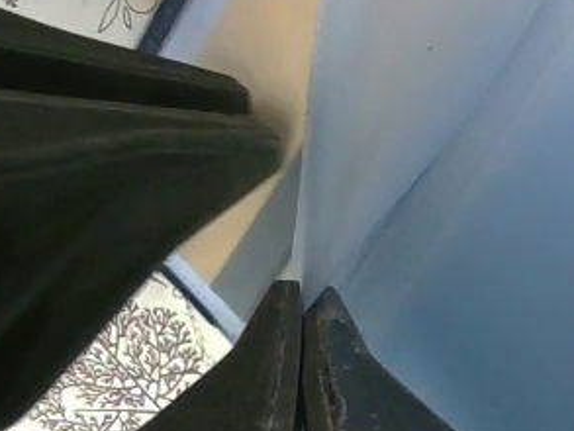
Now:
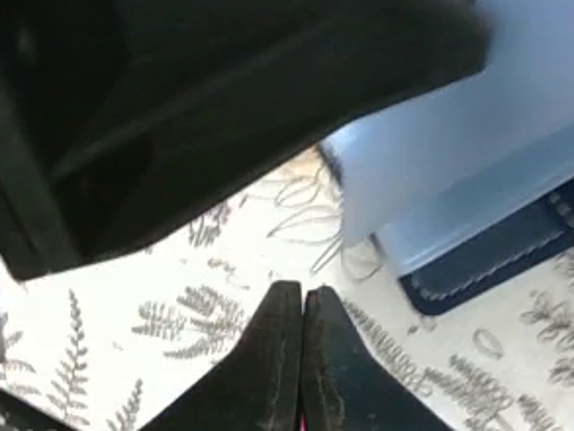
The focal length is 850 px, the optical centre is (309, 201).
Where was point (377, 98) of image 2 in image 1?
moved
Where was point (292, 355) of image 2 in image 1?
on the gripper
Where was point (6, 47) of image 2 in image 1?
moved
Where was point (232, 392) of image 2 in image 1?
on the gripper
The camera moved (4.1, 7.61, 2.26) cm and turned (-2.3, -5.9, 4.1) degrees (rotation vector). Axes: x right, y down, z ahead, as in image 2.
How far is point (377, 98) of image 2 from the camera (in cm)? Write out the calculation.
In image 1: it moved, so can't triangulate
Estimated depth ≈ 14.4 cm
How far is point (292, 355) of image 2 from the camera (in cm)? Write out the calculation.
In image 1: it moves with the camera, so can't triangulate
Estimated depth ≈ 10.9 cm
